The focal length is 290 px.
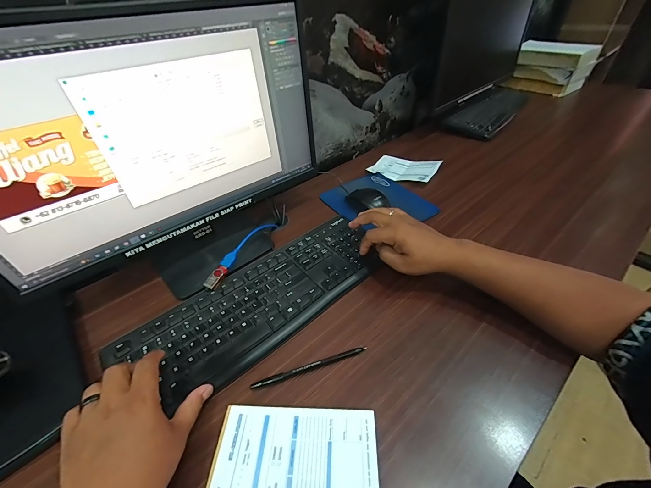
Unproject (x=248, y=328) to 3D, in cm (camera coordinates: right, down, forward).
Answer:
(-10.8, 11.8, 39.8)

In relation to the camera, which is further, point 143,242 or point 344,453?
point 143,242

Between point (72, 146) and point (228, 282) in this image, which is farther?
point (228, 282)

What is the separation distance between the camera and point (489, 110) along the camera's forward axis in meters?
0.947

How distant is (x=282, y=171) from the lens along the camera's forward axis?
0.546 m

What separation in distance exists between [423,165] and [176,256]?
0.596m

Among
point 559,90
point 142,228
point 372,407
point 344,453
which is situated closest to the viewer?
point 344,453

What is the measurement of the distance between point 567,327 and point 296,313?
347mm

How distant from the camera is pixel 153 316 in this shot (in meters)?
0.445

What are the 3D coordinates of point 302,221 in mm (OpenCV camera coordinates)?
(-49, -47, 607)

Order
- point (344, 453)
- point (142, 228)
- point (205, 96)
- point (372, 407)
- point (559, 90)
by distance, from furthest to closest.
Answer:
point (559, 90)
point (142, 228)
point (205, 96)
point (372, 407)
point (344, 453)

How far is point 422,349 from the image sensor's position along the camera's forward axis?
0.378 meters

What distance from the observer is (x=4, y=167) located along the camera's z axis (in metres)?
0.311

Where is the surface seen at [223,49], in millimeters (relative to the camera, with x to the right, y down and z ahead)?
(-138, -265, 389)

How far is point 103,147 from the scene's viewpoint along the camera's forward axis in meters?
0.356

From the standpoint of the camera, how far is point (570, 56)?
1044 millimetres

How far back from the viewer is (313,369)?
0.362 m

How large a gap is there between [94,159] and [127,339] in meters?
0.240

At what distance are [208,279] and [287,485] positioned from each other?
0.290 metres

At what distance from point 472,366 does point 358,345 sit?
0.151 meters

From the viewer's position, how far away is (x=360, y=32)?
0.653 meters

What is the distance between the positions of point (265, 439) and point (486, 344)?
0.303m

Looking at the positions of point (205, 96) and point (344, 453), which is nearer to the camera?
point (344, 453)
